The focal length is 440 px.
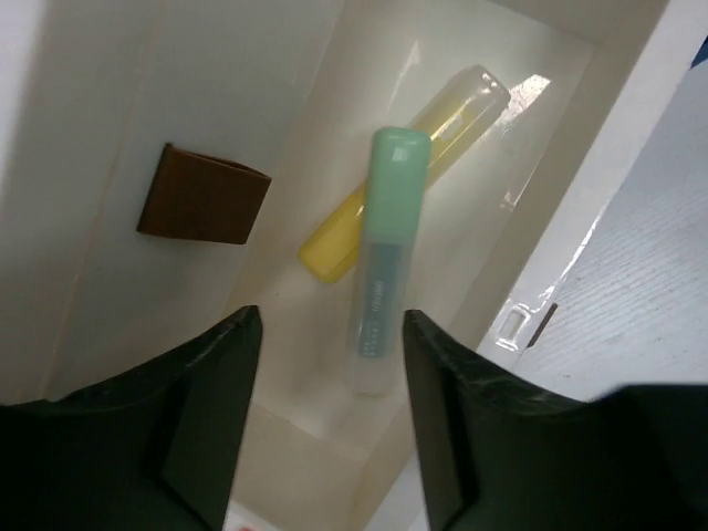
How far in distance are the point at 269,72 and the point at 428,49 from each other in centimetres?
11.7

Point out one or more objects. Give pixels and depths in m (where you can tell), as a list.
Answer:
- yellow highlighter (451, 128): 0.202 m
- green-capped clear marker (379, 266)

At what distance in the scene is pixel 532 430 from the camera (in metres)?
0.05

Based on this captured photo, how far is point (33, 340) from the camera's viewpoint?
82mm

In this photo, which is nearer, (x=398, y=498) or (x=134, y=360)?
(x=134, y=360)

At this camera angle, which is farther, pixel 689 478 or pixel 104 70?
pixel 104 70

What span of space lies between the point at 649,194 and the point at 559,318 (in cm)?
9.1

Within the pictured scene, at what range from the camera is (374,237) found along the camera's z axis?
0.20m

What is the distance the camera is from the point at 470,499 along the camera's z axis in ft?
0.23

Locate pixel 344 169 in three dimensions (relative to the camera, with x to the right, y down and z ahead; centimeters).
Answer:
(0.0, -5.0, 21.7)

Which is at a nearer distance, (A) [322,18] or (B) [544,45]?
(A) [322,18]

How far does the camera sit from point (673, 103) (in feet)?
0.82

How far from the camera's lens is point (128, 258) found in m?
0.10

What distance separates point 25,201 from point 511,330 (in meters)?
0.13

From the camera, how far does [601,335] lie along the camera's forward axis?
274 mm

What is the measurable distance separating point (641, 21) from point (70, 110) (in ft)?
0.55

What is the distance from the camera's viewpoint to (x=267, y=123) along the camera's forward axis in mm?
122

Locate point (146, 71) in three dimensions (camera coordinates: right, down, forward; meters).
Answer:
(-0.036, -0.035, 0.077)
